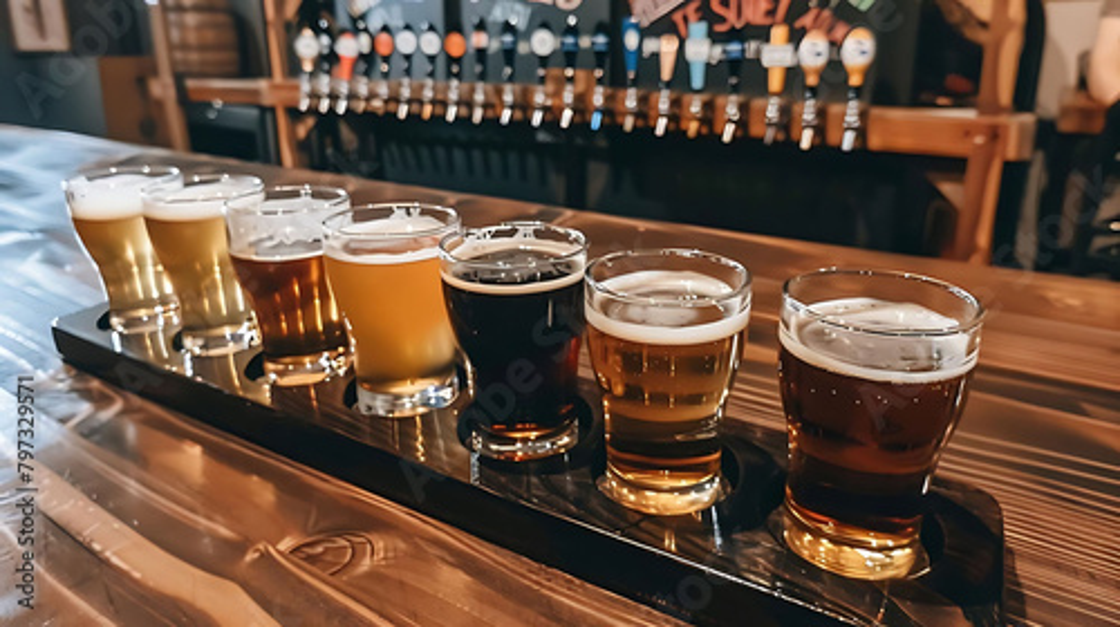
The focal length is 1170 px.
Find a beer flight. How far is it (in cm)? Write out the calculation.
Position in the image: (540, 328)
Edges: (77, 227), (944, 435)
Size in the image = sqrt((944 - 77)^2 + (435 - 227)^2) = 892 px
Actual size ≈ 35.8 cm
Depth = focal length * actual size / size in the image = 1170 * 35.8 / 892 = 47.0 cm
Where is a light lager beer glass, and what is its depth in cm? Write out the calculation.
Position in the image: (666, 370)
Edges: (661, 513), (670, 249)
Size in the image = sqrt((670 - 661)^2 + (513 - 249)^2) = 264 px
Actual size ≈ 9.8 cm
Depth = focal length * actual size / size in the image = 1170 * 9.8 / 264 = 43.4 cm
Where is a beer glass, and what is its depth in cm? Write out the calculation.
Position in the image: (870, 410)
Edges: (847, 574), (888, 272)
Size in the image = sqrt((888 - 847)^2 + (574 - 272)^2) = 305 px
Actual size ≈ 10.4 cm
Depth = focal length * actual size / size in the image = 1170 * 10.4 / 305 = 39.9 cm
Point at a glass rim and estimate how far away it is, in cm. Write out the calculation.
Position in the image: (881, 330)
Edges: (782, 294), (986, 312)
Size in the image = sqrt((986 - 782)^2 + (312 - 294)^2) = 205 px
Actual size ≈ 6.8 cm
Depth = focal length * actual size / size in the image = 1170 * 6.8 / 205 = 38.8 cm
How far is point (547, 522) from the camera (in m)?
0.427
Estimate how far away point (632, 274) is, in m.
0.472
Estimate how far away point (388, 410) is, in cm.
51.7
